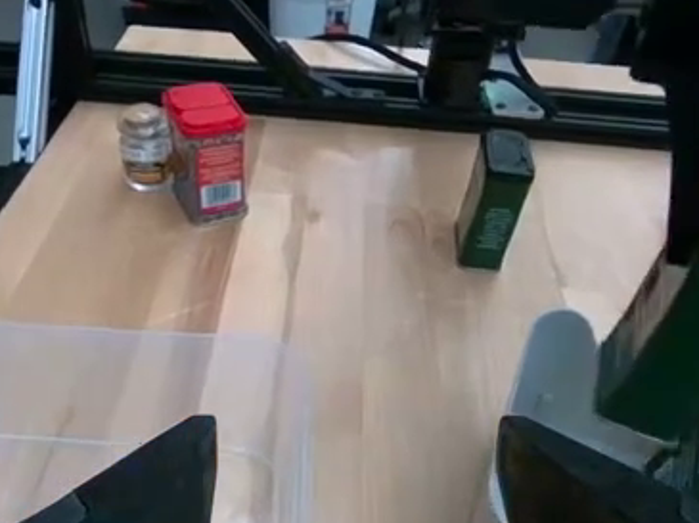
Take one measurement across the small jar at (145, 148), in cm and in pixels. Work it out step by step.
Actual span ≈ 6.4 cm
Edge pixels: (142, 103), (149, 189)
Span in the image = √((149 − 142)² + (189 − 103)²) = 86 px
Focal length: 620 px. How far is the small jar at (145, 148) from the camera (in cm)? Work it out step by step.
Depth = focal length × actual span ÷ span in the image = 620 × 6.4 ÷ 86 = 46.1 cm
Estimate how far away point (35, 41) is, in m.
0.517
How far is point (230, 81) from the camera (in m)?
0.607
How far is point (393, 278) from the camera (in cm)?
43.9
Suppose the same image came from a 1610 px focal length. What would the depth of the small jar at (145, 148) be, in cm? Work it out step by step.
Depth = focal length × actual span ÷ span in the image = 1610 × 6.4 ÷ 86 = 119.8 cm
